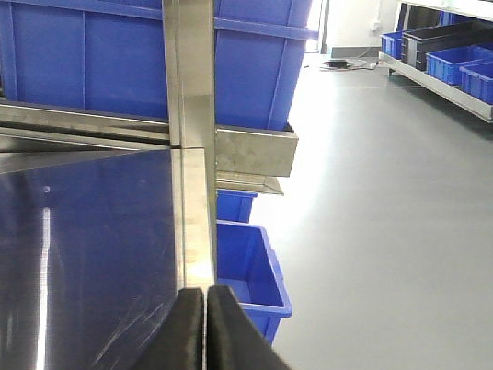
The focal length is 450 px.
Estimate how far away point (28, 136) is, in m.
0.663
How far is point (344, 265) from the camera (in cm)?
171.7
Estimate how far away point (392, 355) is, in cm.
132.3
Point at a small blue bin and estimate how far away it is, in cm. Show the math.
Location: (250, 277)
Endpoints: (232, 222), (272, 343)
Size in pixels = √((272 - 232)² + (343 - 222)²) = 127 px
True size ≈ 33.4 cm
Distance = focal length × true size / size in pixels = 450 × 33.4 / 127 = 118.3 cm
